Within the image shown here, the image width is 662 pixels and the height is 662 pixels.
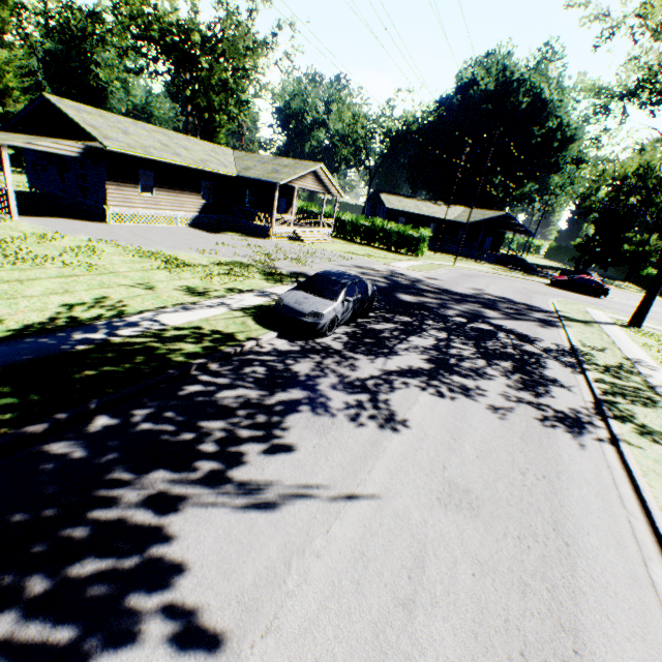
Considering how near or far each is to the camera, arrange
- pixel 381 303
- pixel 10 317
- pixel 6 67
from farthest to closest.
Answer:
1. pixel 6 67
2. pixel 381 303
3. pixel 10 317

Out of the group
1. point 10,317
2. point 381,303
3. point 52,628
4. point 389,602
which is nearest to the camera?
point 52,628

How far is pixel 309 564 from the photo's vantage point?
3969 millimetres

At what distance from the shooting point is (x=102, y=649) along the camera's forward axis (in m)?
2.96

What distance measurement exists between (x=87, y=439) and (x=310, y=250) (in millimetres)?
22801

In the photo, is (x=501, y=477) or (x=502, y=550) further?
(x=501, y=477)

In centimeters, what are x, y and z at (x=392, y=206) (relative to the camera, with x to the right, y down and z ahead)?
(865, -1752, 4653)

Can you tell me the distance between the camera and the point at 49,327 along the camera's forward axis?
7.96 m

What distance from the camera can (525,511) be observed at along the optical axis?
17.6 ft

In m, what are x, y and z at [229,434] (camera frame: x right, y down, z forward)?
(-1.76, 1.80, 5.73)

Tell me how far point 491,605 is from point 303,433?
11.5 ft

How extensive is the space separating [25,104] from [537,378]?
57278 millimetres

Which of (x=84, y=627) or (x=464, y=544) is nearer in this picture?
(x=84, y=627)

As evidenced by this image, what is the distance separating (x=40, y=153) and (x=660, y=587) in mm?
34994

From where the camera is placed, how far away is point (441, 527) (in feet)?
15.7

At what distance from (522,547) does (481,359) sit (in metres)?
7.25

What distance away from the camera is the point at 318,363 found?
879 centimetres

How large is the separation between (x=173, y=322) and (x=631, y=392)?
566 inches

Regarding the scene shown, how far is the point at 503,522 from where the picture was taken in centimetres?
507

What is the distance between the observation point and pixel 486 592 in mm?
4051

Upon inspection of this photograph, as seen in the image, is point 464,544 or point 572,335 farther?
point 572,335

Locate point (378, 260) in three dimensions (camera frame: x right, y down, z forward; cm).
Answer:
(400, -602, 2814)

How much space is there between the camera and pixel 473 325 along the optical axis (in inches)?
588
